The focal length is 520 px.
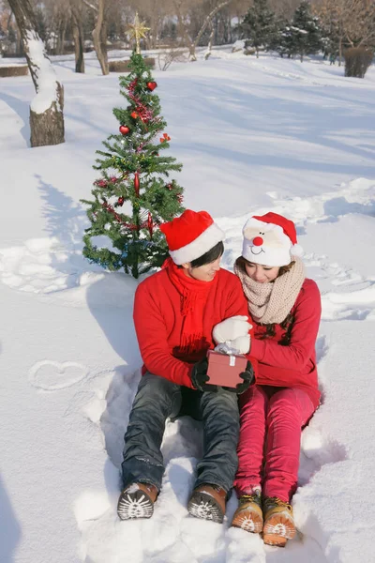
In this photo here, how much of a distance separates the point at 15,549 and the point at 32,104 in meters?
8.00

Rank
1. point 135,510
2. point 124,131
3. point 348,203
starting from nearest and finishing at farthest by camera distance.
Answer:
1. point 135,510
2. point 124,131
3. point 348,203

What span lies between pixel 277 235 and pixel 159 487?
1320 millimetres

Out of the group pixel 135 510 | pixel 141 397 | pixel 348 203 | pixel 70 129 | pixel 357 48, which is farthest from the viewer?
pixel 357 48

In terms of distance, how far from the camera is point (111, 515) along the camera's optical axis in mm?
2115

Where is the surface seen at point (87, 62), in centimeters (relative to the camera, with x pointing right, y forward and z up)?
(-581, 3034, 1273)

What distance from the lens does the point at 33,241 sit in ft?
17.3

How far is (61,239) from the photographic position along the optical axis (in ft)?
17.8

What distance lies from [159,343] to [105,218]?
4.75 feet

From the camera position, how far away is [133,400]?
2.77m

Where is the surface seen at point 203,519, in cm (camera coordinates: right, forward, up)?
(7, 210, -96)

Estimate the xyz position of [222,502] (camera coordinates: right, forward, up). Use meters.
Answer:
(0.14, 2.10, -0.89)

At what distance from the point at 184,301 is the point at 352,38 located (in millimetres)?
33514

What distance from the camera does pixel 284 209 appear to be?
246 inches

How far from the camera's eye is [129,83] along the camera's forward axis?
3.59 m

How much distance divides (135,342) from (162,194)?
3.64ft

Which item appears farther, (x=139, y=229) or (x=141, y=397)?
(x=139, y=229)

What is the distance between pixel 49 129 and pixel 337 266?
5858mm

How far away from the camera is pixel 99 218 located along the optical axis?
3762 millimetres

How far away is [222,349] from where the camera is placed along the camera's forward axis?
2.46 meters

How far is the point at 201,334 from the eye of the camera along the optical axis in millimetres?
2713

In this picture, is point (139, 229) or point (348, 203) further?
point (348, 203)
